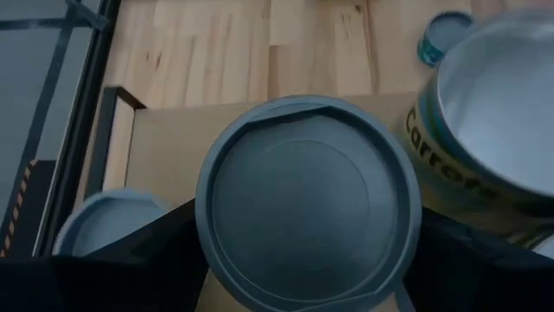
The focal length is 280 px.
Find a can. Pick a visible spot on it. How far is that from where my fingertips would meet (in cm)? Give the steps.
Where the fingertips would meet: pixel (304, 207), depth ≈ 11.0 cm
Can: pixel (308, 202), depth ≈ 8.1 cm
Ahead = object depth - fingertip depth = 8.1 - 11.0 = -2.9 cm
Right of the fingertips ≈ -0.2 cm
Down from the fingertips ≈ -0.6 cm
Total distance = √(ahead² + right² + down²) = √((-2.9)² + (-0.2)² + (-0.6)²) = 3.0 cm
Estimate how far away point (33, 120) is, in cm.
39.3
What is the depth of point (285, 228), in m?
0.081
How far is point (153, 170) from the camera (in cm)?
20.4
